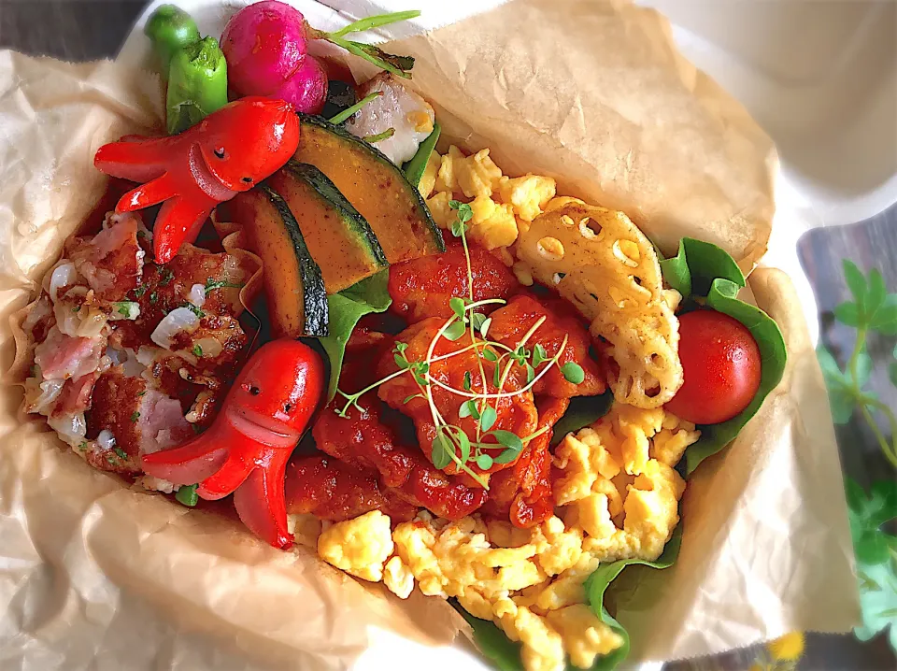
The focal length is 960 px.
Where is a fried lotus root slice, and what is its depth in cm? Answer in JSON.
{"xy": [610, 292], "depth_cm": 24.7}
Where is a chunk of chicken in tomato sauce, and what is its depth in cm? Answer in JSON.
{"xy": [392, 461], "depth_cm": 24.5}
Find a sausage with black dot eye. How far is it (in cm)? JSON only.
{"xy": [251, 437], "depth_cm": 23.8}
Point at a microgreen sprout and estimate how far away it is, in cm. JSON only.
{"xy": [474, 379], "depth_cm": 24.2}
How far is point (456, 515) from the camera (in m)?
0.25
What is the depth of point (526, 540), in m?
0.25
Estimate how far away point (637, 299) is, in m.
0.24
